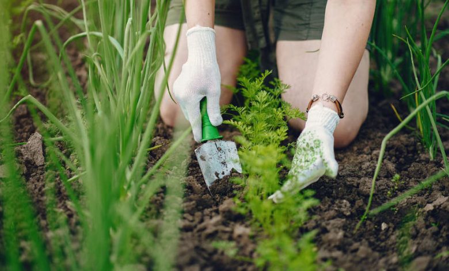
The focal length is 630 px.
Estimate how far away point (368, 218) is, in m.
0.983
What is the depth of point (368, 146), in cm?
120.0
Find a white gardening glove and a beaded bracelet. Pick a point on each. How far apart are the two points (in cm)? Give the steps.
White gardening glove: at (200, 79), depth: about 110.1 cm
Beaded bracelet: at (327, 99), depth: about 106.4 cm
Difference in the image plane: about 22.0 cm
Depth difference = 110.1 - 106.4 = 3.7 cm
Distance = sqrt(difference in the image plane^2 + depth difference^2) = sqrt(22.0^2 + 3.7^2) = 22.3 cm
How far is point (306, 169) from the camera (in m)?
0.964
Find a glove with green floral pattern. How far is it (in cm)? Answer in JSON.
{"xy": [312, 151], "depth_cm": 98.5}
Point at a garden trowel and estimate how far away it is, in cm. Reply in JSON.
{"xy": [215, 151], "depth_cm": 104.9}
